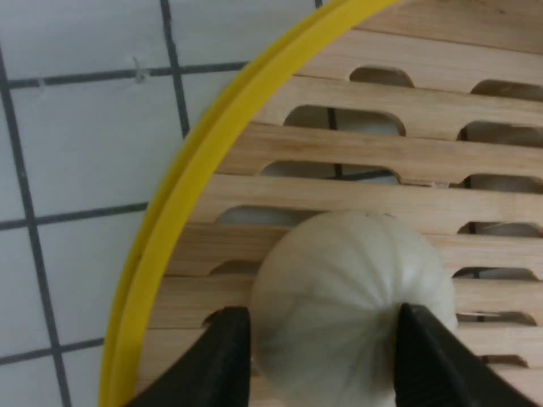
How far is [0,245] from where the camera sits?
158 millimetres

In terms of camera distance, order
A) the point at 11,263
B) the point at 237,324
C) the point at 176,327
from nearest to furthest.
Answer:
the point at 237,324 < the point at 176,327 < the point at 11,263

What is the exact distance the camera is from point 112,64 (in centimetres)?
16.1

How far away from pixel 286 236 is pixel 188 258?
0.026 meters

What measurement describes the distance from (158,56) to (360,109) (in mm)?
67

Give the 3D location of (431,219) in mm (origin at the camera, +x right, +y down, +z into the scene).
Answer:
(49, 5, 153)

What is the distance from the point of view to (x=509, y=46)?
0.475ft

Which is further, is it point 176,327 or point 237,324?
point 176,327

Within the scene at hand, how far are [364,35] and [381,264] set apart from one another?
2.46 inches

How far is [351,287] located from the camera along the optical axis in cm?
11.2

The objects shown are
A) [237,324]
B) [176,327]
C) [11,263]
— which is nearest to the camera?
[237,324]

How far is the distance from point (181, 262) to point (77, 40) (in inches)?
3.06

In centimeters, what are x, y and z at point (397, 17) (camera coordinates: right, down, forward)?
(3.4, -5.0, 13.7)

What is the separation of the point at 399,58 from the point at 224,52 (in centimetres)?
5.8

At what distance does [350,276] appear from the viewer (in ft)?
0.371

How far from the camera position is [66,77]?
0.159 metres

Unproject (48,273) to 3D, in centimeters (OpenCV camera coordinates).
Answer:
(-6.8, 2.2, 16.1)

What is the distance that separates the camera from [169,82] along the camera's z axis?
6.48 inches

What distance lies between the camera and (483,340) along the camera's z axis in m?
0.158

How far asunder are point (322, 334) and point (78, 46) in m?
0.113

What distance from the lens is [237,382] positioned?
4.01 inches

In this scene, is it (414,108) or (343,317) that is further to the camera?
(414,108)
